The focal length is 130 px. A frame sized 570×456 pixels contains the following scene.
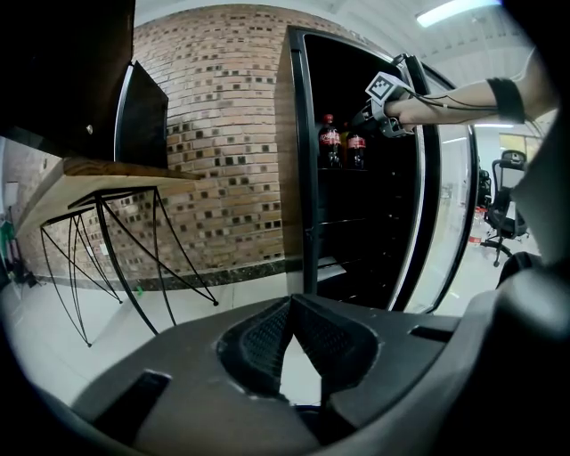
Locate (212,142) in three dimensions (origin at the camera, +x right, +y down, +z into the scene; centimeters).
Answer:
(-43.4, -48.9, 64.9)

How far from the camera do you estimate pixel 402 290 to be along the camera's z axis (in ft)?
1.262

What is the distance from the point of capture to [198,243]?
0.783m

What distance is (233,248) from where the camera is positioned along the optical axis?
0.855 meters

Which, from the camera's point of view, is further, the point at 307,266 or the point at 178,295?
the point at 178,295

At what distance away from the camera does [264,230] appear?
2.872 feet

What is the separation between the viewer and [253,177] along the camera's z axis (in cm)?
76.7

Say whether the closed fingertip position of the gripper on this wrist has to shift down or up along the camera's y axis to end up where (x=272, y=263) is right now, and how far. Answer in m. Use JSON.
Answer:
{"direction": "down", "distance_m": 0.211}

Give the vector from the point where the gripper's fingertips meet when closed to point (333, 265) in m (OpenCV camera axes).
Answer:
(0.204, 0.126, 0.473)

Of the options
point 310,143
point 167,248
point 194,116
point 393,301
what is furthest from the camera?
point 167,248

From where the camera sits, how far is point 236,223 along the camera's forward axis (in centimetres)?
81.6

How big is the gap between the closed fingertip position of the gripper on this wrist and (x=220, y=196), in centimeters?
79.1

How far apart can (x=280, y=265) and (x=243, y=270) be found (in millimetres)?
266

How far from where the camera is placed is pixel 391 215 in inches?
15.48

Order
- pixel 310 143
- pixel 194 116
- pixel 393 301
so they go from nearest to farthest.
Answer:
pixel 310 143, pixel 393 301, pixel 194 116

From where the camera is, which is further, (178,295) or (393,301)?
(178,295)

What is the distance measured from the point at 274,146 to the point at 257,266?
2.652ft

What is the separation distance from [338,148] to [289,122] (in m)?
0.160

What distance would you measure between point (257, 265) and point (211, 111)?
1.048m

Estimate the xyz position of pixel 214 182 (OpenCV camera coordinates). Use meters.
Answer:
(-0.429, -0.264, 0.715)

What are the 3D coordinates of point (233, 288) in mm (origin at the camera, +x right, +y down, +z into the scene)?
(-372, 430, 856)

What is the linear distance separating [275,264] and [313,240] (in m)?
0.742

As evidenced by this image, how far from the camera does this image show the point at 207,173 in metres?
0.691

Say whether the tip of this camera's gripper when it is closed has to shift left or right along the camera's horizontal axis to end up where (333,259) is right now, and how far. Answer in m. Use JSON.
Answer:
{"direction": "right", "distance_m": 0.223}

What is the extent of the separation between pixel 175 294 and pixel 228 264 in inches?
19.38

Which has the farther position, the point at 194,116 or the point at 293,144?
the point at 194,116

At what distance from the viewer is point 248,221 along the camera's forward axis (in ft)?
2.730
